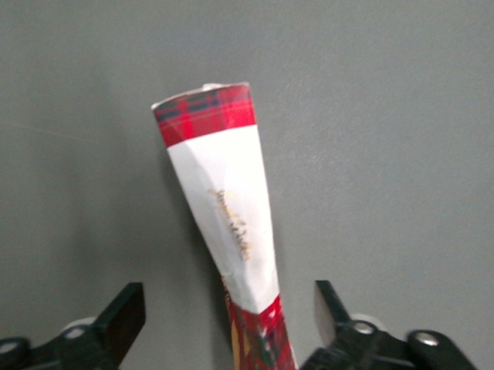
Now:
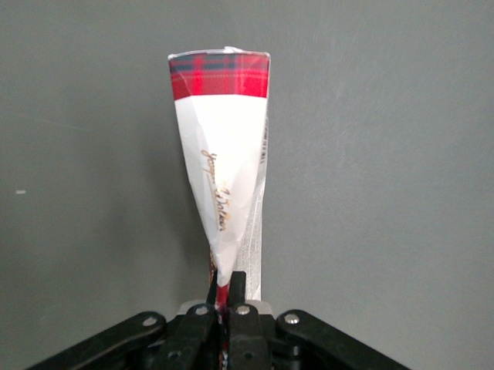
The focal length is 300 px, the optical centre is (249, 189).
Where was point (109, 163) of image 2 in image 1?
[99, 178]
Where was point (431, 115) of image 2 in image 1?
[479, 128]
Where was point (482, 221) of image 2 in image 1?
out of view
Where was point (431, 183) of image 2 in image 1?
[479, 207]
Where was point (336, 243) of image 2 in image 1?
[371, 276]
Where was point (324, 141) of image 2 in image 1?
[359, 156]
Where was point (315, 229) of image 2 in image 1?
[347, 259]
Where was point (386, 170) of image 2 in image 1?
[429, 191]
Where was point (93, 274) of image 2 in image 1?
[72, 315]
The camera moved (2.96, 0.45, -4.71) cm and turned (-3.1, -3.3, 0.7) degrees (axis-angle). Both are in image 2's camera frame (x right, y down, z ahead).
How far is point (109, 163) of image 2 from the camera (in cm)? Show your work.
Match in image 1: (99, 178)
Lens distortion: small
With the camera's turn undone = (99, 178) rotated by (3.1, 3.3, -0.7) degrees = (119, 164)
Shift in x = 119 − 109 = 10 px
Pixels from centre = 119 − 249 = -130 px
Depth = (focal length × move right − pixels from centre × move ahead) / shift = (300 × 2.96 − (-130) × (-4.71)) / 10 = (888 − 612.3) / 10 = 275.7 / 10 = 27.6 cm
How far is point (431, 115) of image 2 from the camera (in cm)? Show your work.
Match in image 1: (479, 128)
Lens distortion: small
With the camera's turn undone = (479, 128) rotated by (3.1, 3.3, -0.7) degrees = (510, 104)
Shift in x = 510 − 431 = 79 px
Pixels from centre = 510 − 249 = 261 px
Depth = (focal length × move right − pixels from centre × move ahead) / shift = (300 × 2.96 − 261 × (-4.71)) / 79 = (888 − (-1229.31)) / 79 = 2117.31 / 79 = 26.8 cm
